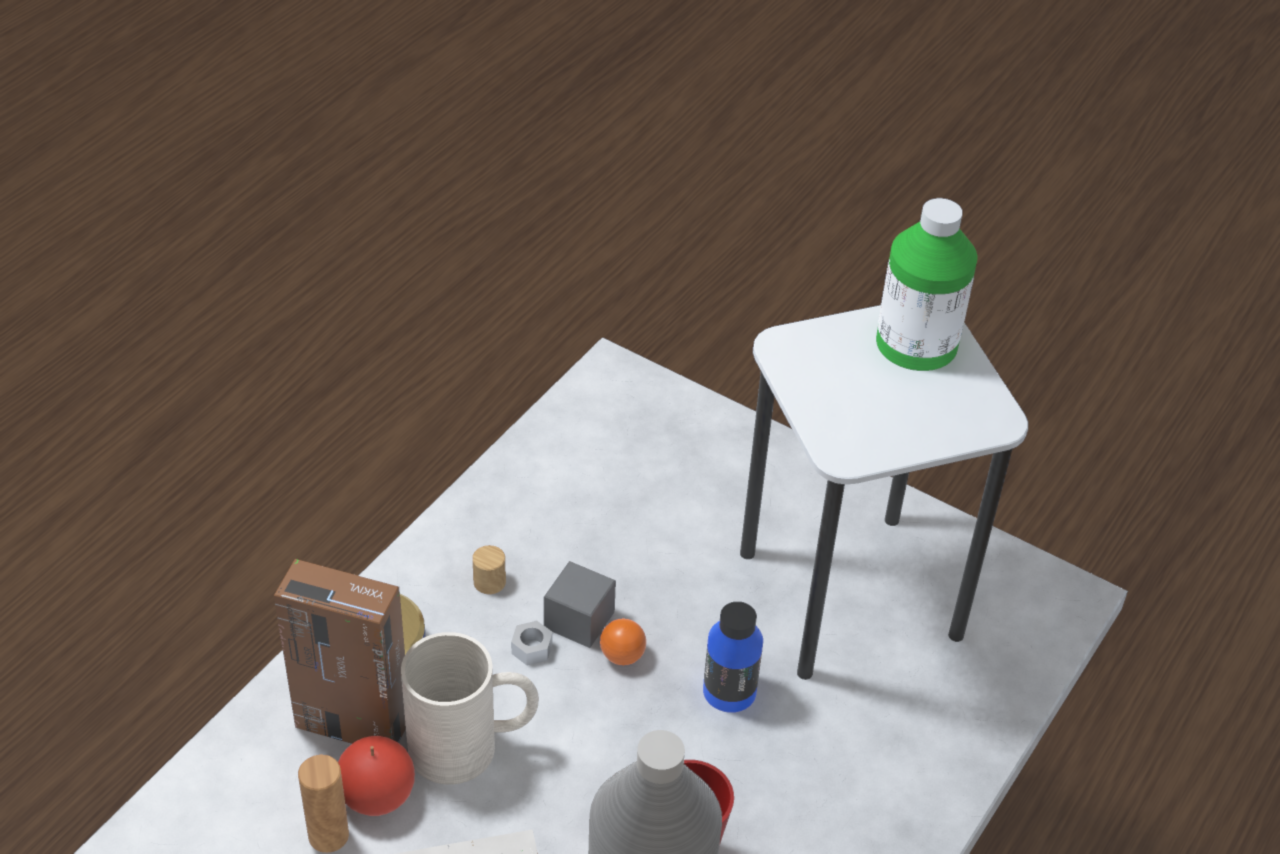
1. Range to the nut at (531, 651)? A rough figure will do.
1.6 metres.
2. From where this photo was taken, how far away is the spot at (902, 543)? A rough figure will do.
1.7 metres.
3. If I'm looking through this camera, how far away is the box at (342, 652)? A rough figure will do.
1.5 metres.
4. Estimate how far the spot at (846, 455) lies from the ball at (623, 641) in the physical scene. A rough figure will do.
0.3 metres.
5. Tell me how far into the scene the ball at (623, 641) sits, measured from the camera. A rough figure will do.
1.6 metres.
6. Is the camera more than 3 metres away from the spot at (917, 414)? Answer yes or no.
No.
